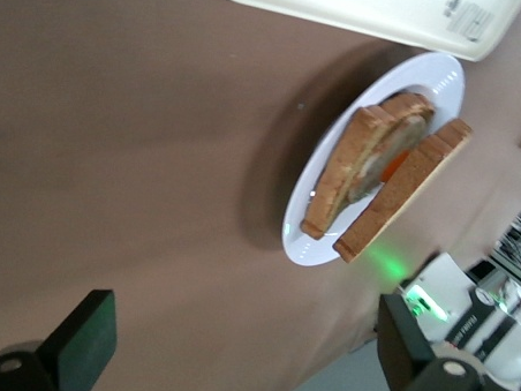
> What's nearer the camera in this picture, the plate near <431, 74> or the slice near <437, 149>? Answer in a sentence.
The slice is the nearer one.
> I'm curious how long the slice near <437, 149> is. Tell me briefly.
Roughly 13.6 cm.
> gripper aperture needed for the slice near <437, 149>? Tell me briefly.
Best guess: 2.1 cm.
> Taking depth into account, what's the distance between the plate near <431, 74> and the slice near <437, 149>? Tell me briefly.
Close to 8.0 cm.
